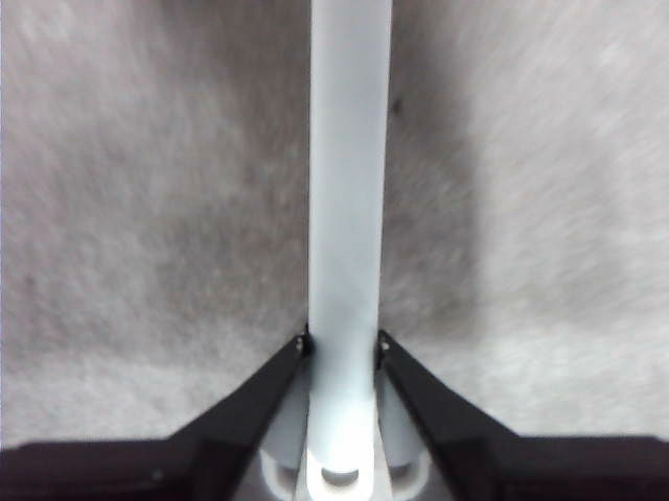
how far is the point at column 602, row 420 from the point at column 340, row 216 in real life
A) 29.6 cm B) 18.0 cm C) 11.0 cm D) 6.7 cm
C)
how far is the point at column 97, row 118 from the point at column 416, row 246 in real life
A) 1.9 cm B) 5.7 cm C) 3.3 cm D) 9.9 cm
D)
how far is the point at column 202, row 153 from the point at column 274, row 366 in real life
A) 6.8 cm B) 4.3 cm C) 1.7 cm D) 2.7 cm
A)
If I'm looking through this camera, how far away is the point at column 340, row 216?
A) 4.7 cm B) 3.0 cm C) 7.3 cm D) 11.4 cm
D)
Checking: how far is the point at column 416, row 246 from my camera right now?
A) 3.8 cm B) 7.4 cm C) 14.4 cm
C)
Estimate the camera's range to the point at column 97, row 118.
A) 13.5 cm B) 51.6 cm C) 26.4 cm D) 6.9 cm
A)
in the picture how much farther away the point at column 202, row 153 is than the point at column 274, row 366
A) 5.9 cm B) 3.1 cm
B)
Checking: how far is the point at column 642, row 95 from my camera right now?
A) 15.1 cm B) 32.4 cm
A)
